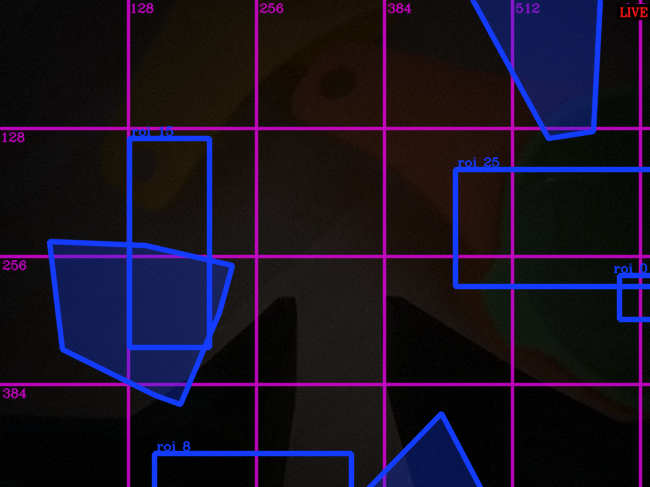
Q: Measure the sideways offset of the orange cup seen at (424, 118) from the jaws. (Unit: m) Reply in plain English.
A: 0.025 m right to line up with the orange cup seen at (424, 118).
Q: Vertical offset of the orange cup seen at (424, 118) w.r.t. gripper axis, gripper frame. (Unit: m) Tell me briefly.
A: I'd say 0.039 m up.
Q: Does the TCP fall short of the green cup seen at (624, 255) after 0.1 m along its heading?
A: No
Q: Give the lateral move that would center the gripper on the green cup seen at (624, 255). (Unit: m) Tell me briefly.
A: My estimate is 0.097 m right.
